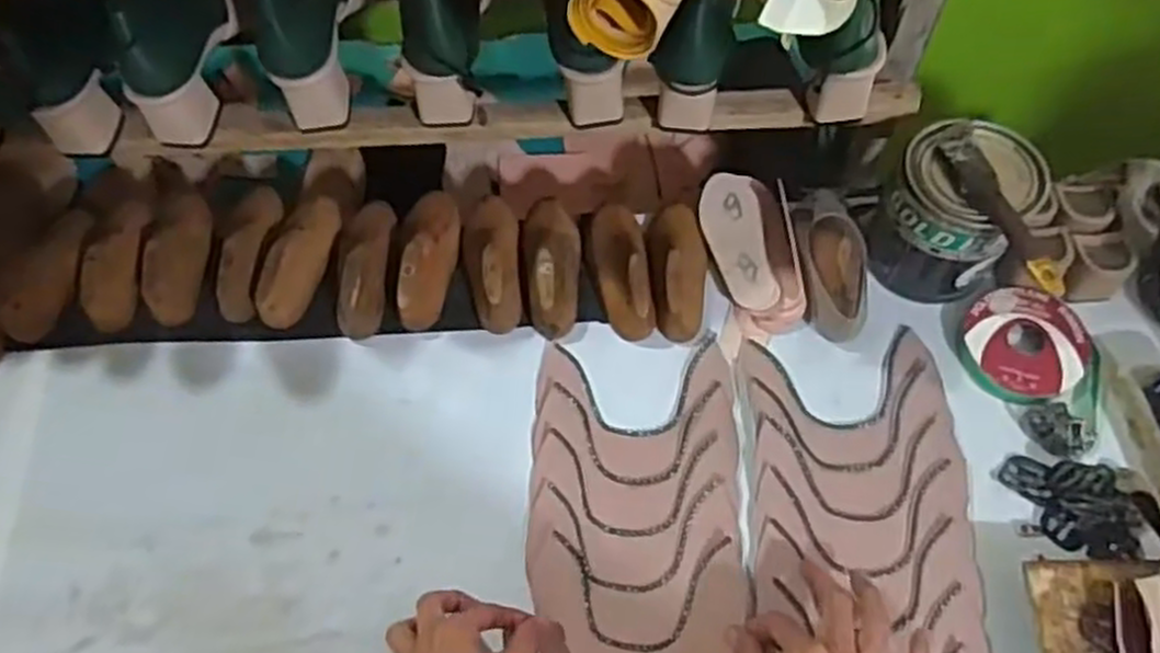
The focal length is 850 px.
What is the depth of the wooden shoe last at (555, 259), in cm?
75.0
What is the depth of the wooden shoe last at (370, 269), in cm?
76.3
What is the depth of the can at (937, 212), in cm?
69.9
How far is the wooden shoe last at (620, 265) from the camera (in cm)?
74.7
